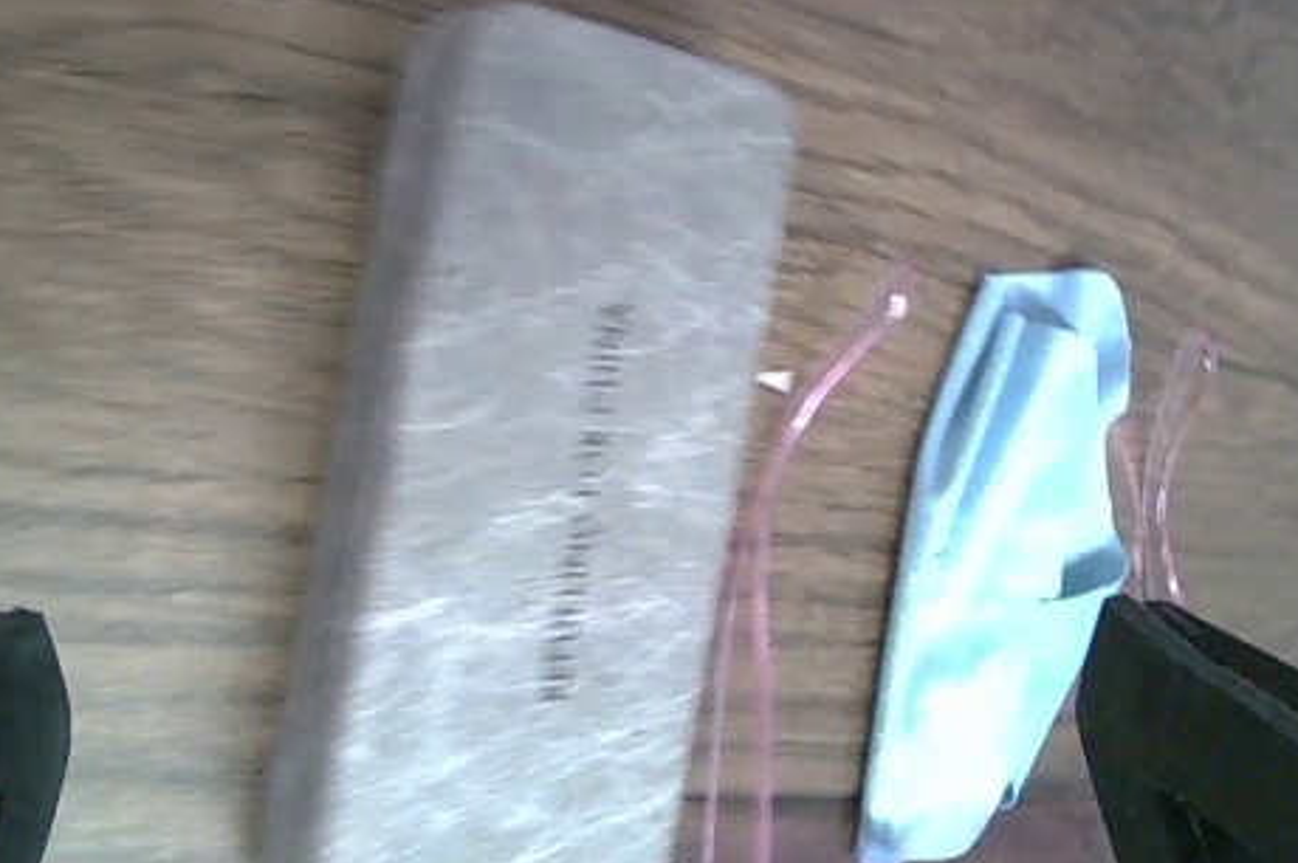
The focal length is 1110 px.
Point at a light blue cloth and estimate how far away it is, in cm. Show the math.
Pixel: (1011, 571)
Opposite edges: (966, 849), (1062, 273)
Span in the image = √((1062 - 966)² + (849 - 273)²) = 584 px
Real span ≈ 14.5 cm
Depth = focal length · real span / span in the image = 1110 · 14.5 / 584 = 27.6 cm
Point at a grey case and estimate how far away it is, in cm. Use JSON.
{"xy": [478, 774], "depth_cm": 17.7}
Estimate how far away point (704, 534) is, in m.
0.195
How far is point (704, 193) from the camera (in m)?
0.192
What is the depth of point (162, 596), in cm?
18.8
